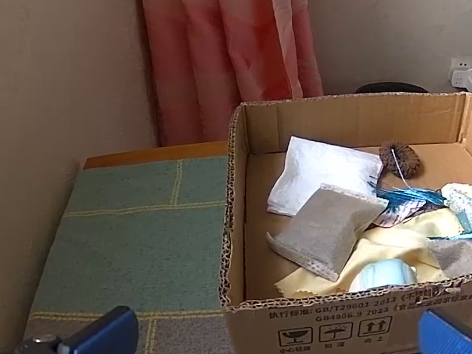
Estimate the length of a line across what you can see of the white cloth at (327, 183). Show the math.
Real size ~ 8.8 cm
Endpoints: (281, 174), (376, 194)
Size in the image = sqrt((376 - 281)**2 + (194 - 174)**2) = 97 px
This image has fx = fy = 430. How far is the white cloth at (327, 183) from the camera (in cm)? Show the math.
Distance from the camera = focal length * real size / size in the image = 430 * 8.8 / 97 = 39.0 cm
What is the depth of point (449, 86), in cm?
128.8
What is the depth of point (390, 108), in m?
0.43
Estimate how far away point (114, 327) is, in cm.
11.7
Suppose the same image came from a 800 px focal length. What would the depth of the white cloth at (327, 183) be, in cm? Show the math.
Distance from the camera = focal length * real size / size in the image = 800 * 8.8 / 97 = 72.6 cm
